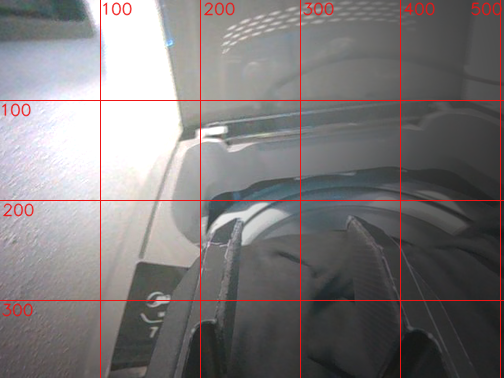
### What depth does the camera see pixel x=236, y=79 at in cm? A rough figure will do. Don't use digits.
Forty-five centimetres.

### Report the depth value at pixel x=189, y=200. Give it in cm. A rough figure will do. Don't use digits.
Thirty-seven centimetres.

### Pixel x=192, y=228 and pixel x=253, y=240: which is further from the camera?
Pixel x=253, y=240.

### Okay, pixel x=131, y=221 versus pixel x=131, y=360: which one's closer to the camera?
Pixel x=131, y=360.

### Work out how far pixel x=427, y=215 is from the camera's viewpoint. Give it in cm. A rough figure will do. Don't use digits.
Forty-nine centimetres.

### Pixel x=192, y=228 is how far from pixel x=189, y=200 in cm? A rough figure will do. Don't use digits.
Five centimetres.

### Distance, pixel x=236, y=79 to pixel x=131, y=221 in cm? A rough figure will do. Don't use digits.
Twenty-six centimetres.

